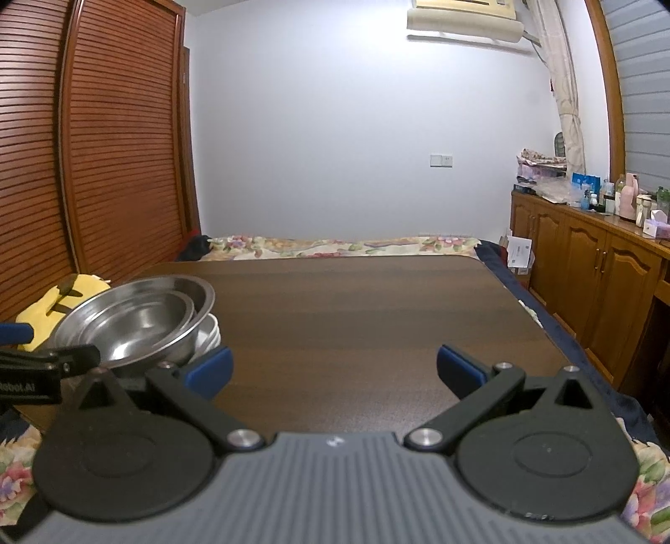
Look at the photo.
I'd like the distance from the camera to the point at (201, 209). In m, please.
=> That's 2.33 m.
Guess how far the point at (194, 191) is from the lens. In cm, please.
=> Approximately 225 cm.
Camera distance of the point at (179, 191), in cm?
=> 131 cm from the camera.
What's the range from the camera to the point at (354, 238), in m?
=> It's about 2.27 m away.
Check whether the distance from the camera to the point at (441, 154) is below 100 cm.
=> Nope.
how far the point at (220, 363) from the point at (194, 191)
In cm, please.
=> ~251 cm
